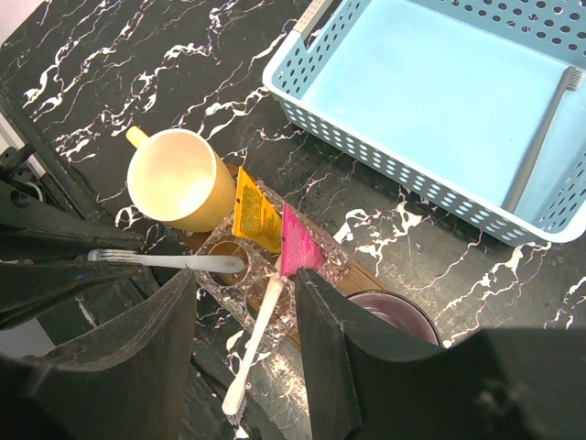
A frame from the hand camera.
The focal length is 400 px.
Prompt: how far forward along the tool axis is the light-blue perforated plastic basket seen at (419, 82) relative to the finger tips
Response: 30.7 centimeters.

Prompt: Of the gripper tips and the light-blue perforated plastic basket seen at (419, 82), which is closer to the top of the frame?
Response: The light-blue perforated plastic basket seen at (419, 82).

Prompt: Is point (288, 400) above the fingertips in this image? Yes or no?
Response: No.

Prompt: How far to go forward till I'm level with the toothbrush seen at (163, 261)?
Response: 5.9 centimeters.

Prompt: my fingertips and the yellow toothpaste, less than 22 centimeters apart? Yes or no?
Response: Yes.

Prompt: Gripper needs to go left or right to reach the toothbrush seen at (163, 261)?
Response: Left.

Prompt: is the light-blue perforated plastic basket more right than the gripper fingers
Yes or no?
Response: Yes.

